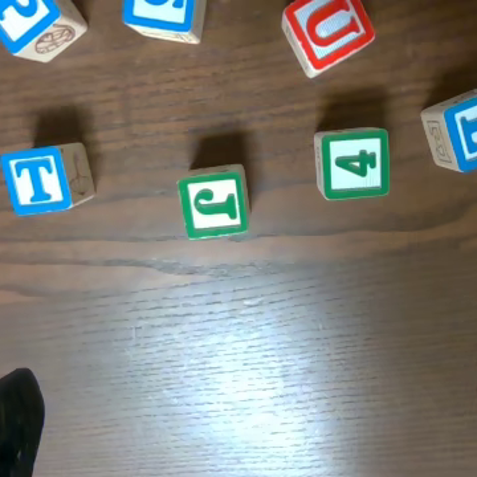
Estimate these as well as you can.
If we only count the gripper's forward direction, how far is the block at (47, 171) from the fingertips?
The block at (47, 171): 0.124 m.
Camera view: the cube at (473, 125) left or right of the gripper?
Looks like right.
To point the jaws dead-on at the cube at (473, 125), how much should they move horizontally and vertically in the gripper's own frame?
Move 0.098 m to the right and 0.038 m up.
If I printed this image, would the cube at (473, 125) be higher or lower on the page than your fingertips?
The cube at (473, 125) is higher in the image.
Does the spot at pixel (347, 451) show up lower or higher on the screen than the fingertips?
The spot at pixel (347, 451) is lower in the picture.
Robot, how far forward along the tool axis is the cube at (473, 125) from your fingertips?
Roughly 0.120 m ahead of the tips.
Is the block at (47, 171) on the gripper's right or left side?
I'd say left.
